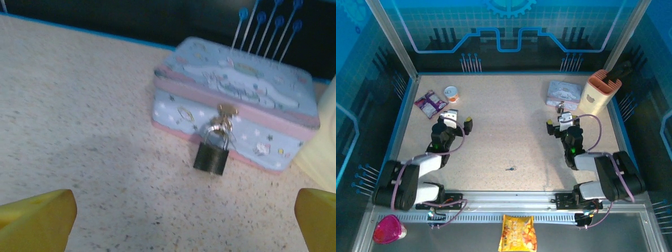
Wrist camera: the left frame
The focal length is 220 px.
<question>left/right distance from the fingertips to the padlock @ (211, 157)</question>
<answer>Right: 2.9 cm.</answer>
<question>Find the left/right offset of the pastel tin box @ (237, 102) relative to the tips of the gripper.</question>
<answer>Right: 5.3 cm.</answer>
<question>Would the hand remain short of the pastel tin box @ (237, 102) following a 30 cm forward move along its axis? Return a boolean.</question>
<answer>False</answer>
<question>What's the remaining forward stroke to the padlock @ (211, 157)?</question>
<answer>11.8 cm.</answer>
